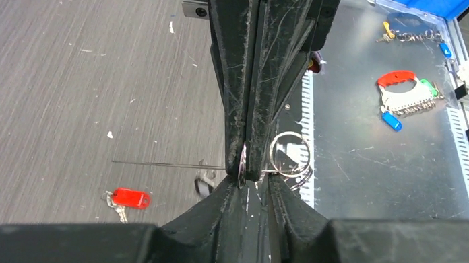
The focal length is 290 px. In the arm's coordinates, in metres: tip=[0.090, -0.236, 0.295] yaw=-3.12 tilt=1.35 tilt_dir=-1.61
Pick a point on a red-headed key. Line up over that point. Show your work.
Red-headed key: at (130, 198)
Where the gripper would land: (199, 244)
Gap right in the image ≈ -0.097 m
Gap up in the image ≈ 0.054 m
Image right, in the arm's axes = (cos(yaw), sin(yaw)) = (cos(-3.12), sin(-3.12)) = (-1.000, -0.022)
Image up, in the arm's axes = (-sin(yaw), cos(yaw)) = (0.022, -1.000)
Move = gap right × image right + gap up × image up = -0.097 × (-1.000, -0.022) + 0.054 × (0.022, -1.000) = (0.098, -0.052) m
Goal = tip + move = (0.090, -0.236) + (0.098, -0.052) = (0.188, -0.288) m
Distance to move = √(0.098² + (-0.052)²) = 0.111 m
Lined up to begin with (within 0.02 m)? 0.111 ≥ 0.02, so no
